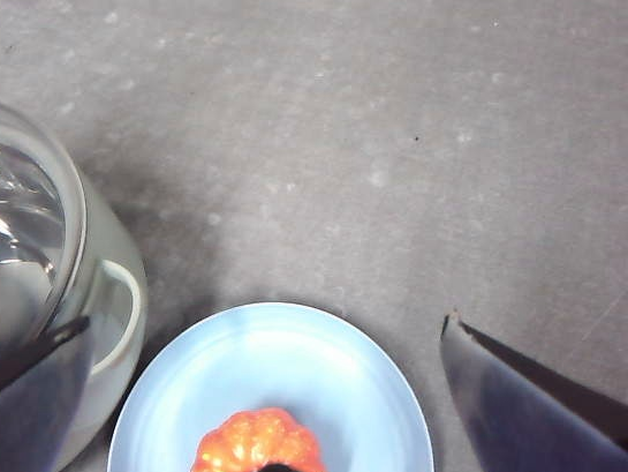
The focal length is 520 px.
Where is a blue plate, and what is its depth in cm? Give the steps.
Pixel: (288, 357)
Opposite edges: (125, 405), (418, 405)
Size in pixels = 418 − 125 = 293 px
Physical size ≈ 19.1 cm
Distance = focal length × physical size / size in pixels = 520 × 19.1 / 293 = 33.9 cm
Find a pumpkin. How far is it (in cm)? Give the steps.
Pixel: (257, 439)
Opposite edges: (194, 463), (319, 449)
Size in pixels = √((319 − 194)² + (463 − 449)²) = 126 px
Physical size ≈ 7.2 cm
Distance = focal length × physical size / size in pixels = 520 × 7.2 / 126 = 29.7 cm
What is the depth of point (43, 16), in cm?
60.9
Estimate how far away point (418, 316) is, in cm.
38.4
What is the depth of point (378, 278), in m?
0.40
